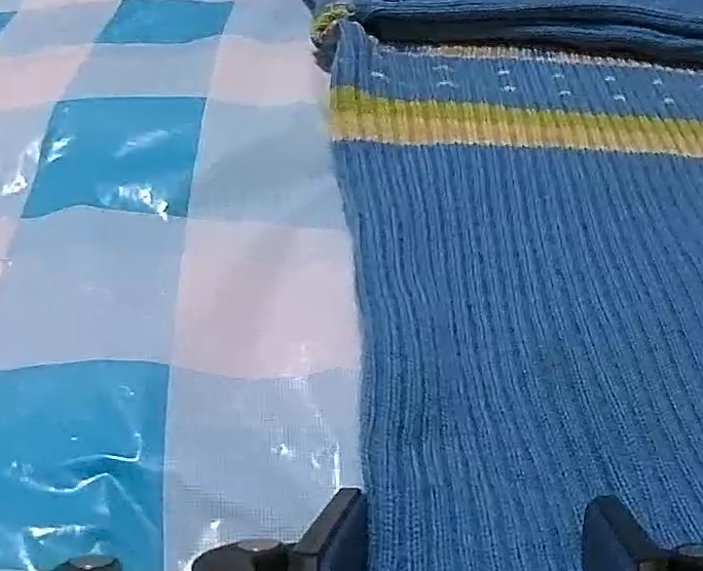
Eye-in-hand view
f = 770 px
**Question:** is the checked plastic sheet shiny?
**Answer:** Yes, it shows bright glare spots.

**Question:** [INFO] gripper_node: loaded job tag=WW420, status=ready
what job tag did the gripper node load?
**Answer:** WW420

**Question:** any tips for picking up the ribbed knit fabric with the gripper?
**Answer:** Pinch a fold gently and lift slowly so the knit doesn't snag or stretch.

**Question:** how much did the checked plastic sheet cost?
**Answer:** Can't tell from the photo.

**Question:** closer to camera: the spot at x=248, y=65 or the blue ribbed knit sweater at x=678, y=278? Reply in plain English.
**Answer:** Should be the blue ribbed knit sweater at x=678, y=278.

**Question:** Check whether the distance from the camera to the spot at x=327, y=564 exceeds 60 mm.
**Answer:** Yes

